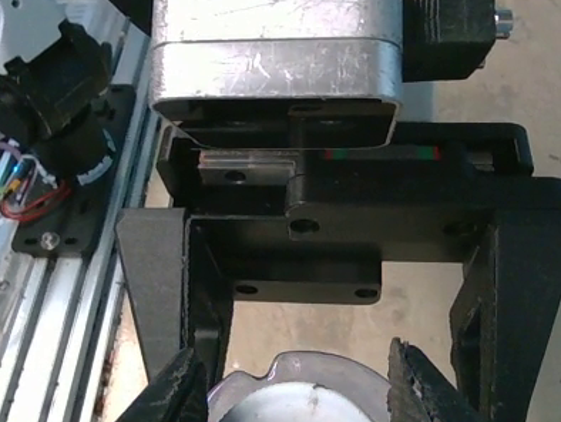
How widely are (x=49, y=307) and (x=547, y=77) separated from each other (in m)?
0.51

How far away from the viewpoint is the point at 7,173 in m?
0.54

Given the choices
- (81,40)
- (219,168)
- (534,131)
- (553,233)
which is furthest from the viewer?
(534,131)

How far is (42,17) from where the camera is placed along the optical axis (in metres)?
0.38

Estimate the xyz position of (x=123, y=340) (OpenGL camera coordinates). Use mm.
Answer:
(-119, -97, -428)

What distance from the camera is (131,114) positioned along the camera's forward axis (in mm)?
555

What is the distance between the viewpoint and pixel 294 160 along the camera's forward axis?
148 millimetres

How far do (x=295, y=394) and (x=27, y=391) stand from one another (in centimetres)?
38.4

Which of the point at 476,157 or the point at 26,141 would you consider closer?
the point at 476,157

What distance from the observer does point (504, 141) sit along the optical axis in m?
0.14

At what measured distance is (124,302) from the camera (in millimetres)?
448

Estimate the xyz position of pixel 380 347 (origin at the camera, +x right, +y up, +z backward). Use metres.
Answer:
(0.073, -0.098, -0.408)

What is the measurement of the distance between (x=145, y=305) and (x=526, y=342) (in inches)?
3.52

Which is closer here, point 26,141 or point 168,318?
point 168,318

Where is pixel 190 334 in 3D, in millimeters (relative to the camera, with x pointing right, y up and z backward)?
(-22, -30, -139)

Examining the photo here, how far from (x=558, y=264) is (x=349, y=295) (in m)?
0.07

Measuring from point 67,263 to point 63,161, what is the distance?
0.278 ft

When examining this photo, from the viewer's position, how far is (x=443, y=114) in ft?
1.75

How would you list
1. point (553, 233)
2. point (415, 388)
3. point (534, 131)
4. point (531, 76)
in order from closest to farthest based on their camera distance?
point (415, 388), point (553, 233), point (534, 131), point (531, 76)

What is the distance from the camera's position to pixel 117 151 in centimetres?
52.2

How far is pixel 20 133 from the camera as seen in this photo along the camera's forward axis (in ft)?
1.40

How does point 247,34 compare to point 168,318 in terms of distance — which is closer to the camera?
point 247,34
